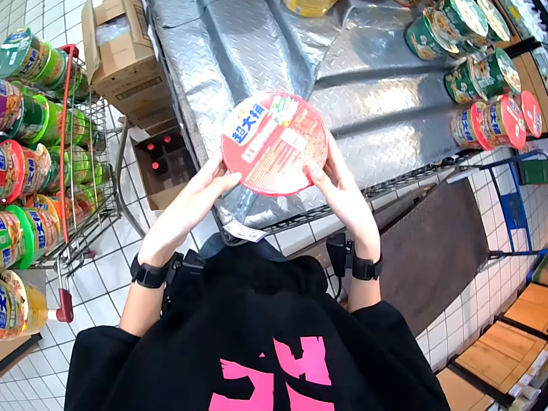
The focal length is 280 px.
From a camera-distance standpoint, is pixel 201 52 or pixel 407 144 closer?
pixel 201 52

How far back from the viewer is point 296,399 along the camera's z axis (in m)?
0.194

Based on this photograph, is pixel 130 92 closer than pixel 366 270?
No

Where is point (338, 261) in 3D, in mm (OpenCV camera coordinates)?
(102, 87, 418)

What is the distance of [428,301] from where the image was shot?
144.6 centimetres

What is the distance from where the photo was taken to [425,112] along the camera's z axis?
0.679 meters

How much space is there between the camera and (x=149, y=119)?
1.078m

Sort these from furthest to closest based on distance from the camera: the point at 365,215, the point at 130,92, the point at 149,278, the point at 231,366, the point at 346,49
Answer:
the point at 130,92 > the point at 346,49 > the point at 365,215 > the point at 149,278 > the point at 231,366

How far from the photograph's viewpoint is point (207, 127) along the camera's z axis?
579 millimetres

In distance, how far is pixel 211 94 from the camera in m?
0.583

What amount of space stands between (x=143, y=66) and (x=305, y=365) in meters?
0.803

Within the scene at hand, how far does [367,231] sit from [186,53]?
1.888 ft

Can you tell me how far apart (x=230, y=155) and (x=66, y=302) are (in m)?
0.476

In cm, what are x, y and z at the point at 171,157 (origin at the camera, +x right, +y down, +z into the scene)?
(-49.7, -24.1, 128.1)

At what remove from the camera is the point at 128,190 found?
1.402 m

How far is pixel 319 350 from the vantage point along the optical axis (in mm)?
261

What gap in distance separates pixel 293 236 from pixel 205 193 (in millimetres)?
1271

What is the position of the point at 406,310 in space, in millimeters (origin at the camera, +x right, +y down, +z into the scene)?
(815, 618, 1447)

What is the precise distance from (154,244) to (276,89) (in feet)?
1.412

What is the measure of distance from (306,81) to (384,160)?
28.5 cm

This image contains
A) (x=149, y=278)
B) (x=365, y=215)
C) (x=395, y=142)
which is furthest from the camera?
(x=395, y=142)

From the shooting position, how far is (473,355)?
5.213ft

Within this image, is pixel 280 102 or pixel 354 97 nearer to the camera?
pixel 280 102
